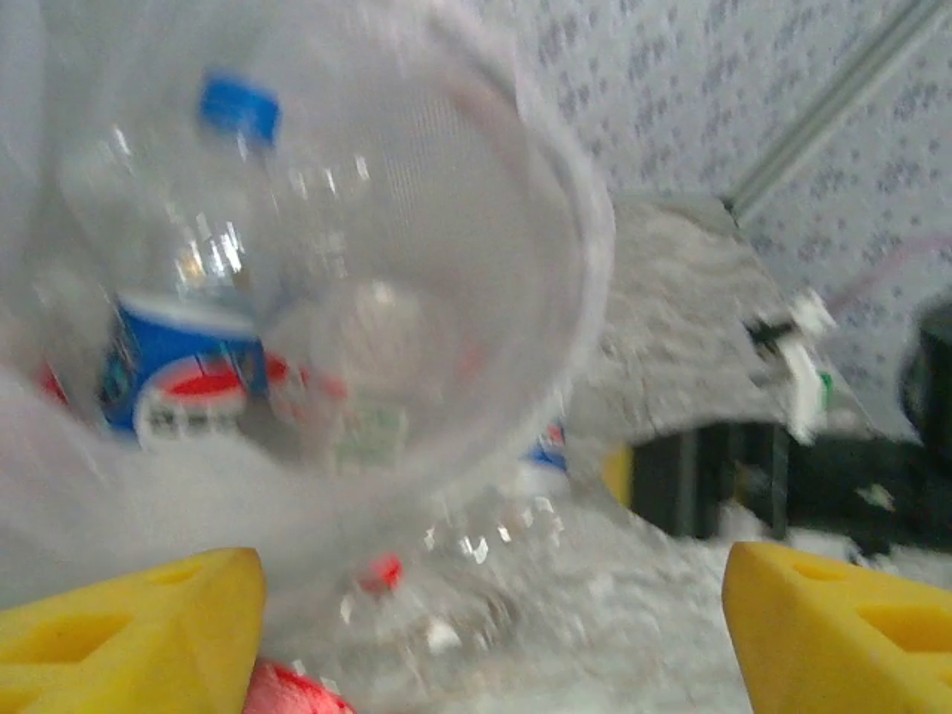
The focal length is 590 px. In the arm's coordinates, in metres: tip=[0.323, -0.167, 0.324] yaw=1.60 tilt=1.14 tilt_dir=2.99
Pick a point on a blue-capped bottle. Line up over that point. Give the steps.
Blue-capped bottle: pixel (180, 313)
Spot straight below the gripper: below the image
Gap right in the image ~ -0.087 m
Gap up in the image ~ 0.125 m
Image right, in the arm's axes = (cos(yaw), sin(yaw)) = (cos(1.60), sin(1.60)) = (-0.029, 1.000)
Image up, in the arm's axes = (-sin(yaw), cos(yaw)) = (-1.000, -0.029)
Move = gap right * image right + gap up * image up = -0.087 * (-0.029, 1.000) + 0.125 * (-1.000, -0.029) = (-0.122, -0.091) m
Target = tip + move = (0.323, -0.167) + (-0.122, -0.091) = (0.201, -0.258) m
Distance to move = sqrt((-0.122)**2 + (-0.091)**2) = 0.152 m
Lined up already (within 0.02 m)? 0.152 >= 0.02, so no
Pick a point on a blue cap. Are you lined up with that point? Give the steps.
Blue cap: pixel (235, 107)
Spot straight below the gripper: below the image
Gap right in the image ~ -0.083 m
Gap up in the image ~ 0.180 m
Image right, in the arm's axes = (cos(yaw), sin(yaw)) = (cos(1.60), sin(1.60)) = (-0.029, 1.000)
Image up, in the arm's axes = (-sin(yaw), cos(yaw)) = (-1.000, -0.029)
Move = gap right * image right + gap up * image up = -0.083 * (-0.029, 1.000) + 0.180 * (-1.000, -0.029) = (-0.178, -0.088) m
Target = tip + move = (0.323, -0.167) + (-0.178, -0.088) = (0.145, -0.255) m
Distance to move = sqrt((-0.178)**2 + (-0.088)**2) = 0.199 m
Lined up (within 0.02 m)? 0.199 >= 0.02, so no
